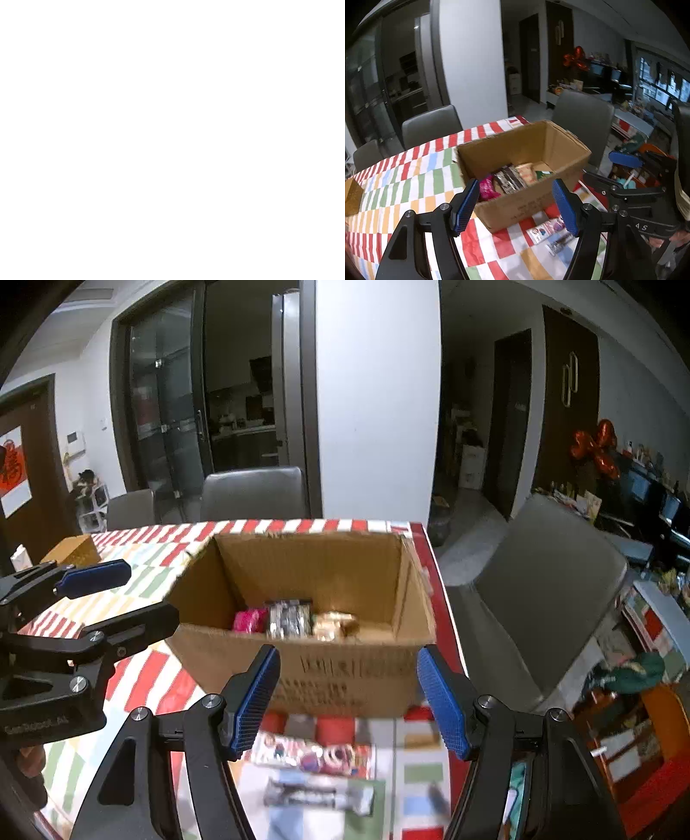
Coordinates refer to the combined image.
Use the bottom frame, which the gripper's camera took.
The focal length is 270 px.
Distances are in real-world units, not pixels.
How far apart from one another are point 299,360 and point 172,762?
156.6cm

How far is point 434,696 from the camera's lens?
0.094 meters

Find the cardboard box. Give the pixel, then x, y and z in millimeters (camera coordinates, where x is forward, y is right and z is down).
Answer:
(302,667), at (192, -36, 69)

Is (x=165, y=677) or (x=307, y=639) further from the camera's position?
(x=165, y=677)

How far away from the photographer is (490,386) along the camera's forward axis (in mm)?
2314

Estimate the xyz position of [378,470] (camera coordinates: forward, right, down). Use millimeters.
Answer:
(1294, 153, -549)

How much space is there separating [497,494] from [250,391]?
3467mm

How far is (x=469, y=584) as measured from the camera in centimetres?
80.8

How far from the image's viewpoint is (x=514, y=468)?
7.256 feet

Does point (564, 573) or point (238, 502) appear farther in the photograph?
point (238, 502)

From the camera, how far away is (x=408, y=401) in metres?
1.054

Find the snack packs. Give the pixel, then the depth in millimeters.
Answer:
[317, 756], 220 millimeters

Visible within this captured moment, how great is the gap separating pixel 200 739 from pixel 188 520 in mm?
2087

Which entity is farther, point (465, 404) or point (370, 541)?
point (465, 404)

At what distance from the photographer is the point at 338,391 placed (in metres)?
1.051

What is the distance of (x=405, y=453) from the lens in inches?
48.05

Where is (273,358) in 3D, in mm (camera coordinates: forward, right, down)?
(1132, -445, -1293)

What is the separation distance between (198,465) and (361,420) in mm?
1106

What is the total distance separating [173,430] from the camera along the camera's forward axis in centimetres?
127.9
